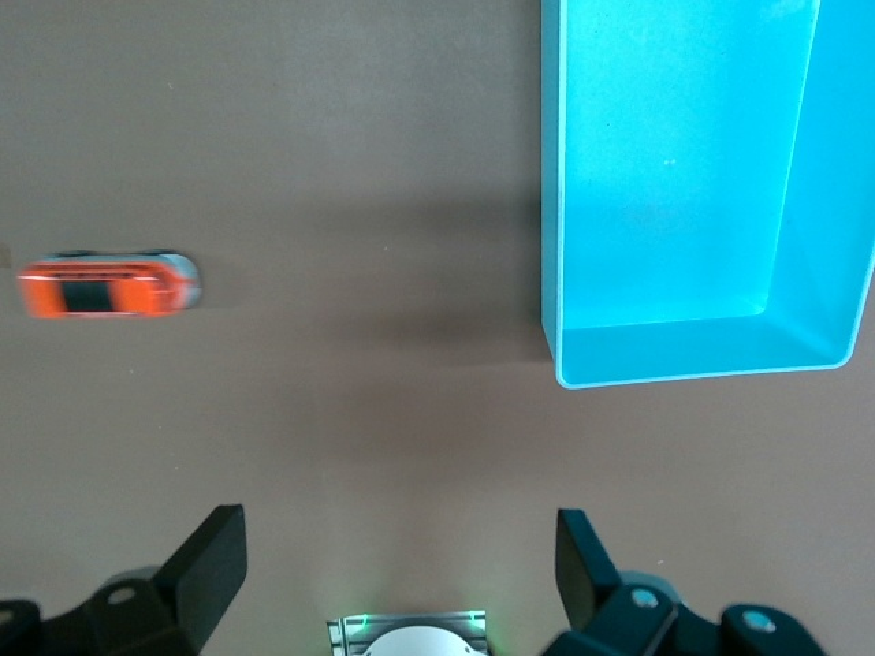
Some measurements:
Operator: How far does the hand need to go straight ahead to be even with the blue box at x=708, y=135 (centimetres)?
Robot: 31.0 cm
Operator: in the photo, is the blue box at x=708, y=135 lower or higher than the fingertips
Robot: higher
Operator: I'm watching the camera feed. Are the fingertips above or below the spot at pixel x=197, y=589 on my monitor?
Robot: above
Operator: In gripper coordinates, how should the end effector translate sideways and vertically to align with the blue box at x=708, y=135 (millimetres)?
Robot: right by 244 mm; up by 192 mm
